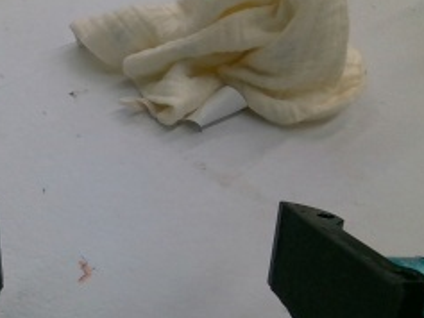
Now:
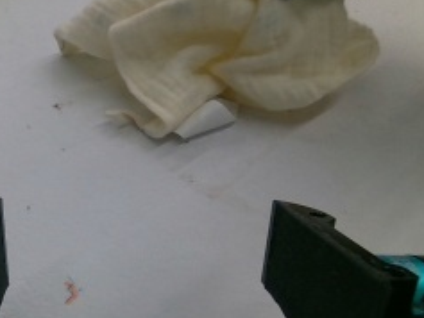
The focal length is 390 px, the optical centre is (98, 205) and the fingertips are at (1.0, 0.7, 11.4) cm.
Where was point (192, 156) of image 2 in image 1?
[205, 141]
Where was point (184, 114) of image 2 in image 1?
[195, 103]
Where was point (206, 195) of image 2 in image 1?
[218, 182]
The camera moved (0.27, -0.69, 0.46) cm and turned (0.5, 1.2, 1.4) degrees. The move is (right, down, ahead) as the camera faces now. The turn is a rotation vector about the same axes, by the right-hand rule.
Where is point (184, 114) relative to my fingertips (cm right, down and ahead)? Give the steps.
Match in image 1: (195, 103)
Lens distortion: small
Without the rotation = (195, 103) rotated by (-0.5, -1.2, -1.4) degrees = (184, 105)
Shift in y = 105 - 114 = -9 px, too small to triangulate
Depth ≈ 24.4 cm
Right of the camera = (x - centre x) × depth / focal length = (184 - 98) × 24.4 / 390 = 5.4 cm
Down from the camera = (y - centre y) × depth / focal length = (114 - 205) × 24.4 / 390 = -5.7 cm
Offset = (right, down, depth) - fingertips = (5.4, -5.7, 24.4) - (1.0, 0.7, 11.4) = (4.4, -6.4, 13.0) cm
Is that point where the fingertips would close? no
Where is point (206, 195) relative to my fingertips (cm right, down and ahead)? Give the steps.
Match in image 1: (218, 182)
Lens distortion: small
Without the rotation = (218, 182) rotated by (-0.5, -1.2, -1.4) degrees = (209, 183)
Shift in y = 183 - 195 = -12 px
Pixels from centre = 183 - 205 = -22 px
Depth = (focal length × move down - pixels from centre × move ahead) / shift = (390 × (-0.69) - (-22) × 0.46) / (-12) = (-269.1 - (-10.12)) / (-12) = -258.98 / (-12) = 21.6 cm
Right of the camera = (x - centre x) × depth / focal length = (206 - 98) × 21.6 / 390 = 6.0 cm
Down from the camera = (y - centre y) × depth / focal length = (195 - 205) × 21.6 / 390 = -0.6 cm
Offset = (right, down, depth) - fingertips = (6.0, -0.6, 21.6) - (1.0, 0.7, 11.4) = (5.0, -1.3, 10.2) cm
Is that point where the fingertips would close? no
